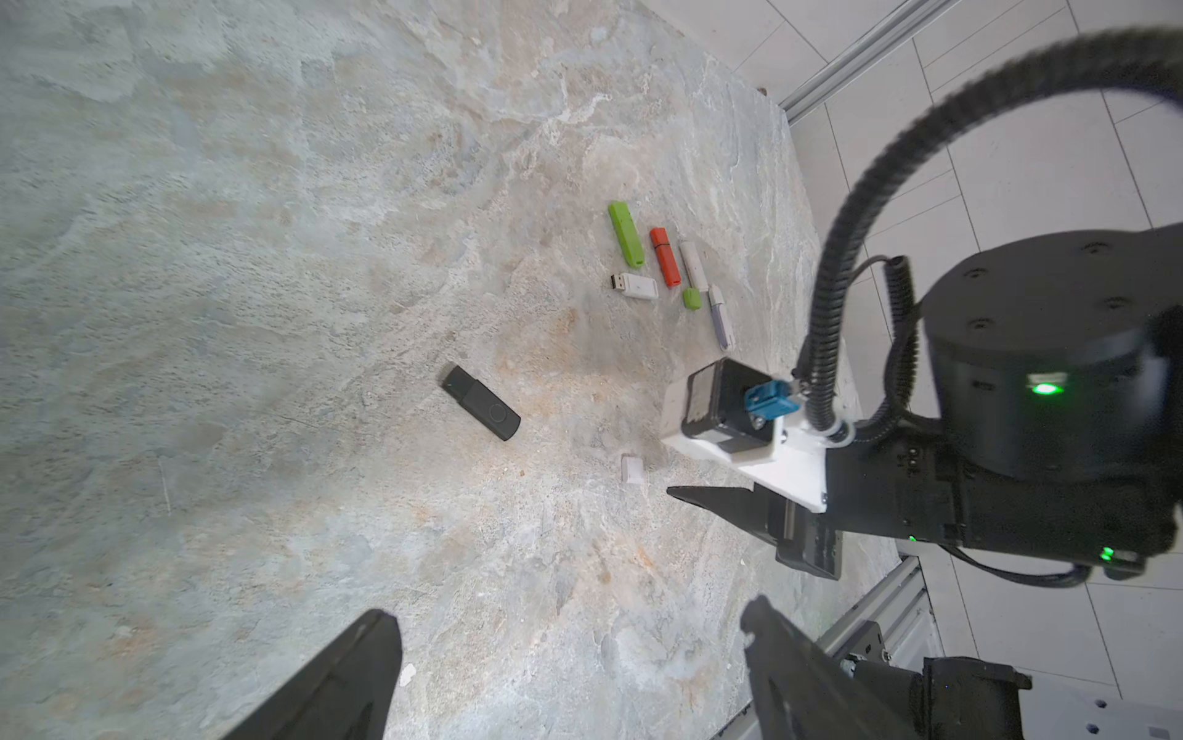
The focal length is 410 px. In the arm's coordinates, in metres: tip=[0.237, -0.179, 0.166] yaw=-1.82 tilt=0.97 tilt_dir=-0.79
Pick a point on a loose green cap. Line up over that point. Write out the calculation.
Loose green cap: at (691, 297)
Going straight down, the gripper lands at: (397, 574)
Gap right in the picture ≈ 0.244 m
Gap up in the picture ≈ 0.224 m
Picture right, in the arm's axes = (cos(yaw), sin(yaw)) = (cos(-1.82), sin(-1.82)) = (-0.247, -0.969)
Picture up, in the arm's axes = (-sin(yaw), cos(yaw)) = (0.969, -0.247)
Move = gap right × picture right + gap up × picture up = 0.244 × (-0.247, -0.969) + 0.224 × (0.969, -0.247) = (0.157, -0.292) m
Target = tip + move = (0.237, -0.179) + (0.157, -0.292) = (0.394, -0.471) m
Length of the move = √(0.157² + (-0.292)²) = 0.332 m
Lined up already (within 0.02 m)? 0.332 ≥ 0.02, so no
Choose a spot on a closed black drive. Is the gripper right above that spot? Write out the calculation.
Closed black drive: at (482, 402)
Going straight down, the gripper lands at: (397, 574)
Gap right in the picture ≈ 0.036 m
Gap up in the picture ≈ 0.090 m
Picture right, in the arm's axes = (cos(yaw), sin(yaw)) = (cos(-1.82), sin(-1.82)) = (-0.247, -0.969)
Picture up, in the arm's axes = (-sin(yaw), cos(yaw)) = (0.969, -0.247)
Move = gap right × picture right + gap up × picture up = 0.036 × (-0.247, -0.969) + 0.090 × (0.969, -0.247) = (0.078, -0.057) m
Target = tip + move = (0.237, -0.179) + (0.078, -0.057) = (0.315, -0.236) m
Length of the move = √(0.078² + (-0.057)²) = 0.097 m
Lined up (within 0.02 m)? 0.097 ≥ 0.02, so no
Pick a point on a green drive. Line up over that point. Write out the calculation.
Green drive: at (626, 232)
Going straight down, the gripper lands at: (397, 574)
Gap right in the picture ≈ 0.158 m
Gap up in the picture ≈ 0.256 m
Picture right, in the arm's axes = (cos(yaw), sin(yaw)) = (cos(-1.82), sin(-1.82)) = (-0.247, -0.969)
Picture up, in the arm's axes = (-sin(yaw), cos(yaw)) = (0.969, -0.247)
Move = gap right × picture right + gap up × picture up = 0.158 × (-0.247, -0.969) + 0.256 × (0.969, -0.247) = (0.209, -0.216) m
Target = tip + move = (0.237, -0.179) + (0.209, -0.216) = (0.446, -0.395) m
Length of the move = √(0.209² + (-0.216)²) = 0.301 m
Lined up already (within 0.02 m)? 0.301 ≥ 0.02, so no
